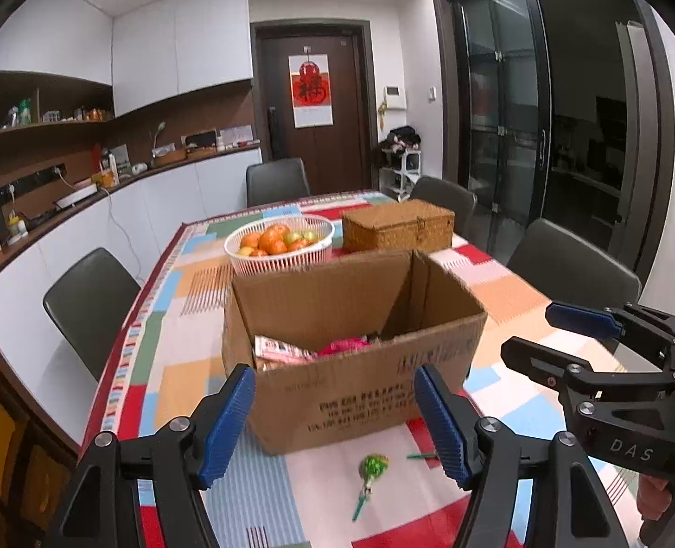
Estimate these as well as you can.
Prompt: Which object, the spot at (x=151, y=324) or the spot at (x=435, y=295), has more distance to the camera?
Response: the spot at (x=151, y=324)

Prompt: From the camera's point of view, is the spot at (x=545, y=172) or the spot at (x=331, y=147) farther away?
Response: the spot at (x=331, y=147)

Prompt: Of the two, the spot at (x=193, y=173) and the spot at (x=311, y=186), which one is farther back?
Response: the spot at (x=311, y=186)

Prompt: The spot at (x=467, y=152) is less than 1 m from camera, true? Write 1 for yes and 0 for no.
Response: 0

Prompt: dist the spot at (x=151, y=324) to the spot at (x=545, y=172)?
Response: 1.70 m

